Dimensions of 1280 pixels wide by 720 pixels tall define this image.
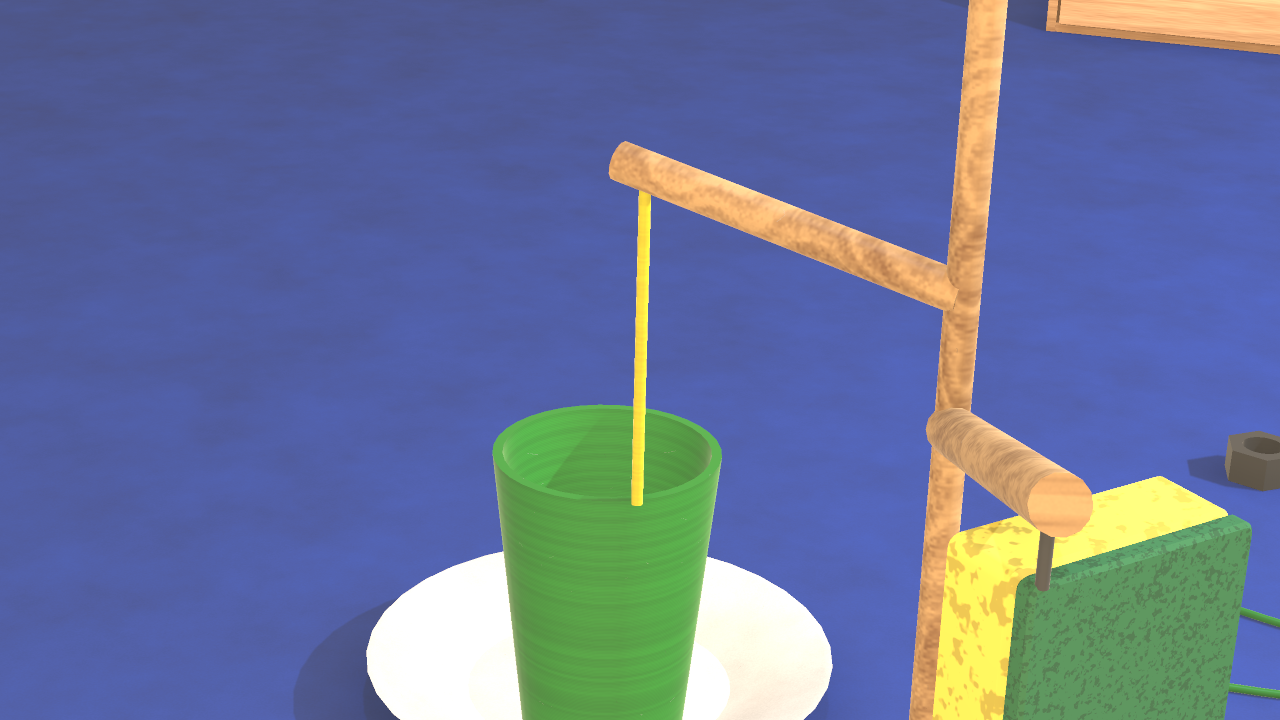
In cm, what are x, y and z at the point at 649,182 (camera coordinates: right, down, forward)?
(0.2, -4.7, 56.0)

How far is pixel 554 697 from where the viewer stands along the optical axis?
0.640m

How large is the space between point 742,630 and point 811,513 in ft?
0.458

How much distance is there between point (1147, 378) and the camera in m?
1.195

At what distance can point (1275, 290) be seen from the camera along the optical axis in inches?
52.44

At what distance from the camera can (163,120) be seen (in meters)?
1.620

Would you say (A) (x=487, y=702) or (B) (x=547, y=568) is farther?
(A) (x=487, y=702)

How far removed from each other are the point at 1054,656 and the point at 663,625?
0.206 metres

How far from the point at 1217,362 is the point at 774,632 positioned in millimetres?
441

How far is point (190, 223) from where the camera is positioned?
4.596 ft

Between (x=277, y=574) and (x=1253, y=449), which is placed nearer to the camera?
(x=277, y=574)

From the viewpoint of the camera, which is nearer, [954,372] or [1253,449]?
[954,372]

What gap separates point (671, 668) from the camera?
2.103ft

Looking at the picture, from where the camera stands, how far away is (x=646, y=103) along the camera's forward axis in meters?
1.696

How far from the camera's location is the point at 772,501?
3.411ft

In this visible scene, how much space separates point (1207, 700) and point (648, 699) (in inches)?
8.25

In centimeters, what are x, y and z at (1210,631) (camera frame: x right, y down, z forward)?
(12.4, 5.9, 46.4)
